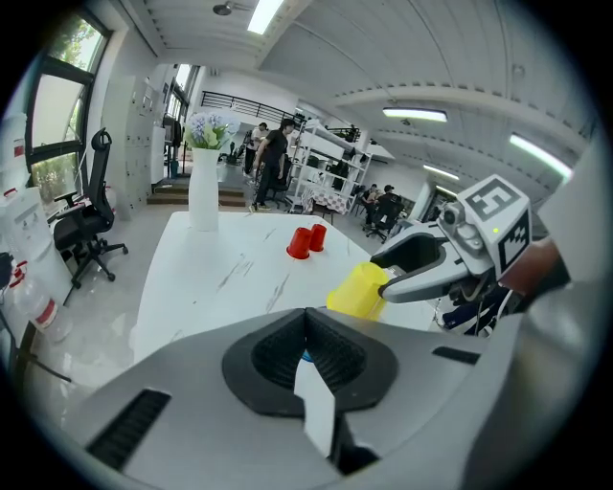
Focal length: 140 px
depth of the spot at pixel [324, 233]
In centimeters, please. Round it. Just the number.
48
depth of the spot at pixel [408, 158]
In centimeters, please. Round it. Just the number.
429
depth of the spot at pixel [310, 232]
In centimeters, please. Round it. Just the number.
42
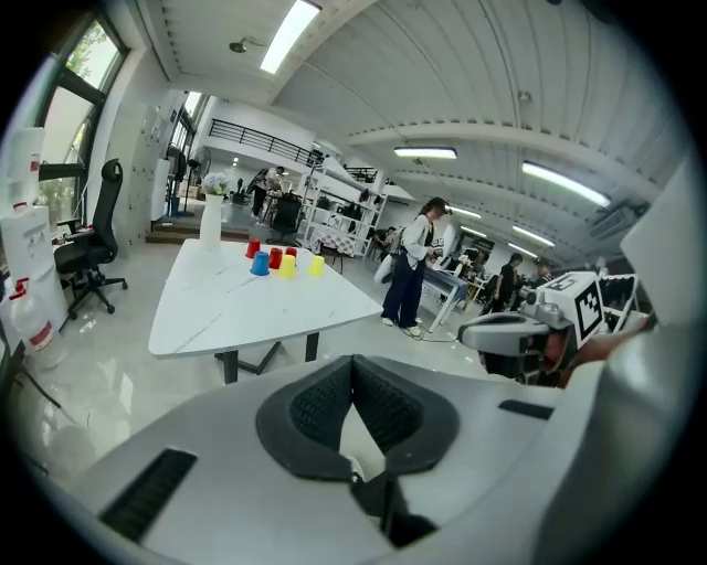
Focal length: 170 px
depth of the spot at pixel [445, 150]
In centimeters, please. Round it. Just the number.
196
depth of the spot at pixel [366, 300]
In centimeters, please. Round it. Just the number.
68
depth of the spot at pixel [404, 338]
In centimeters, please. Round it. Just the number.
184
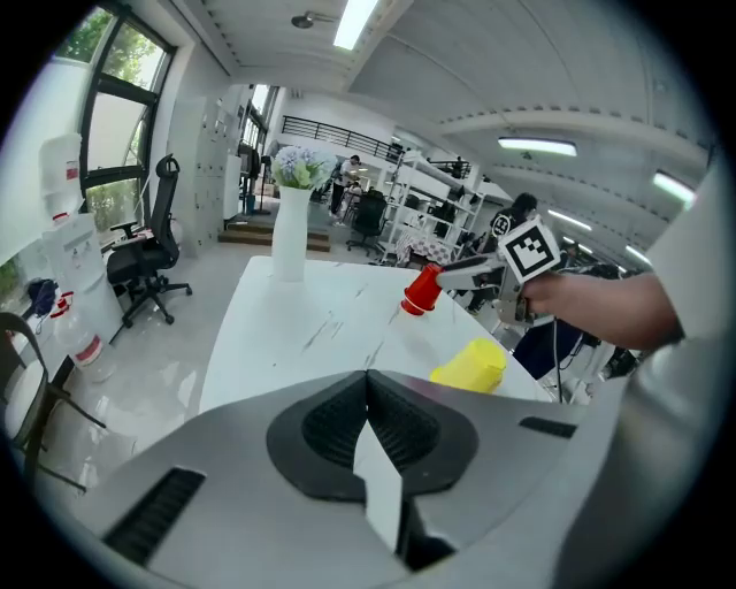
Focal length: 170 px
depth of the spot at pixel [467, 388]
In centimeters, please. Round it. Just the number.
16
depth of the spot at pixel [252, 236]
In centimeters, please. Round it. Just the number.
234
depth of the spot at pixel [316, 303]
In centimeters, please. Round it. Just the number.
41
